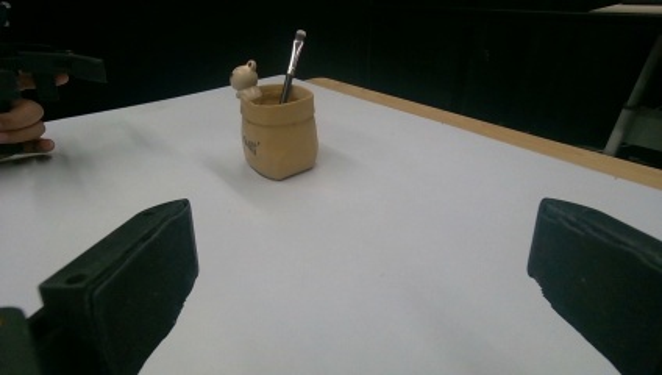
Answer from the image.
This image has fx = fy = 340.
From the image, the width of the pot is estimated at 2.9 inches.
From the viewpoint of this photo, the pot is 12.4 inches away.
